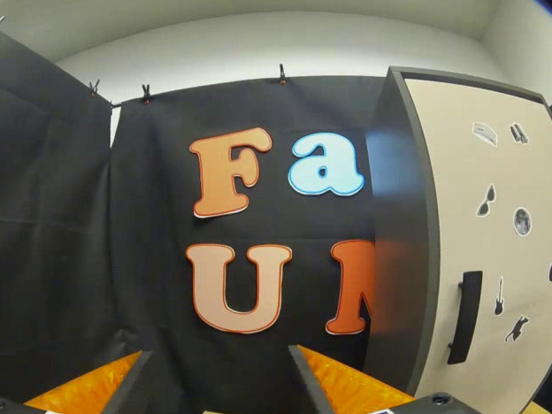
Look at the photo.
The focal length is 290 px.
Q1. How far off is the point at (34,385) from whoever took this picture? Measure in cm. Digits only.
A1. 32.9

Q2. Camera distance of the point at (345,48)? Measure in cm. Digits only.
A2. 118.0

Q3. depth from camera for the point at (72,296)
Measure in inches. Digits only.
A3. 21.5

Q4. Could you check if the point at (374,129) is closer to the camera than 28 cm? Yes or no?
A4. No

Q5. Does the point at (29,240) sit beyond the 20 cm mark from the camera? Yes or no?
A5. Yes

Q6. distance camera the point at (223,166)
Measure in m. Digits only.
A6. 0.842

